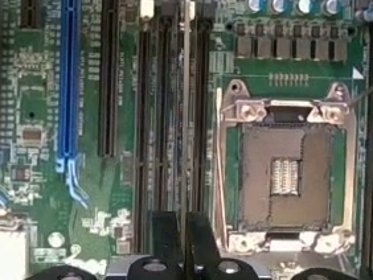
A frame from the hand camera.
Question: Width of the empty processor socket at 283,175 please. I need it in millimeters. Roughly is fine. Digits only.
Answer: 48

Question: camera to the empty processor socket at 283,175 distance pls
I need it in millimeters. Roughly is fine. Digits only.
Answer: 278

